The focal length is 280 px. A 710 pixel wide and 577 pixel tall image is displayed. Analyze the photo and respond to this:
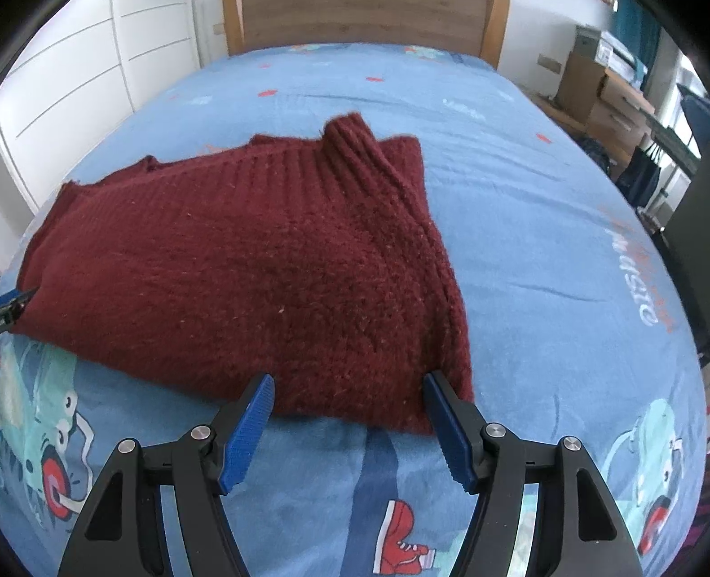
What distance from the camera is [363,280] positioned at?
133mm

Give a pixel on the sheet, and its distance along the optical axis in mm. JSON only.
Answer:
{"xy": [558, 265], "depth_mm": 195}

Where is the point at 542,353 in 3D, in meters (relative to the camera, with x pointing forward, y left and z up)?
(0.146, -0.121, -0.040)

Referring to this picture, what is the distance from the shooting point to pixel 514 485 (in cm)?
4.8

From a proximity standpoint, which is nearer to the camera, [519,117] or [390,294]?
[390,294]

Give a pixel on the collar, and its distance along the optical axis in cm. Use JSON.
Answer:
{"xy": [351, 139], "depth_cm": 19.1}

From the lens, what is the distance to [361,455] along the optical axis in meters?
0.116

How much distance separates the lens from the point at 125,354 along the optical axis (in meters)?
0.114

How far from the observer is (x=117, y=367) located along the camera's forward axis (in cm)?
11.7

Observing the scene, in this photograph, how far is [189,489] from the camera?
1.77 inches

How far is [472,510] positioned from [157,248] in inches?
9.56

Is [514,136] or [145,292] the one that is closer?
[145,292]

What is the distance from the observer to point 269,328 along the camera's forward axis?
0.415 ft

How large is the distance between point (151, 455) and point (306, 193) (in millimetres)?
168

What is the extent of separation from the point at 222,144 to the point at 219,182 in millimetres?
144

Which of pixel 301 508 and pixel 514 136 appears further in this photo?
pixel 514 136

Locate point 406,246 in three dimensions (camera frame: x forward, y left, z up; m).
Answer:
(0.145, -0.027, 0.022)

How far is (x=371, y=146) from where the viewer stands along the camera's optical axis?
0.616ft

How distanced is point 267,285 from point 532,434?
0.167 m
